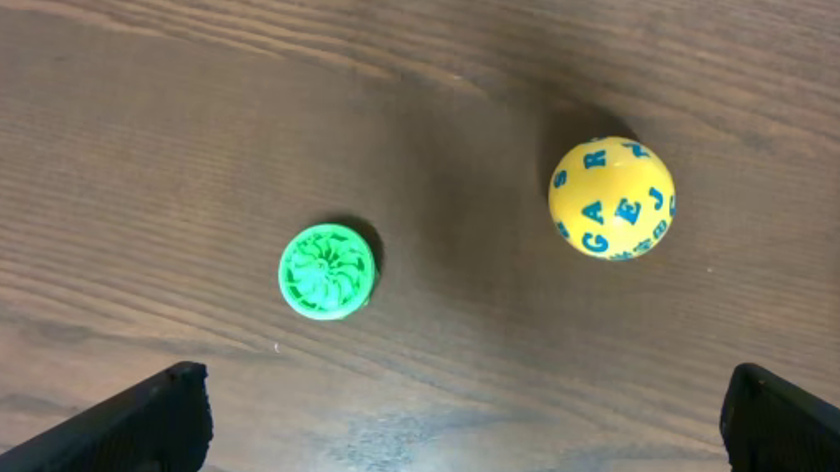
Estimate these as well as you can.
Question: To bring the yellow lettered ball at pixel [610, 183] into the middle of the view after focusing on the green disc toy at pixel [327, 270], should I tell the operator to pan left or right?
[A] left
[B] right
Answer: B

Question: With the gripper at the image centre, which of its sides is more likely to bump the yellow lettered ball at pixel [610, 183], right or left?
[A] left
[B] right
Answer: B

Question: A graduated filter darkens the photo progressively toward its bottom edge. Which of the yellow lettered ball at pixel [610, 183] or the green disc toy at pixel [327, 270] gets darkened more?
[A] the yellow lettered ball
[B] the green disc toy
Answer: B

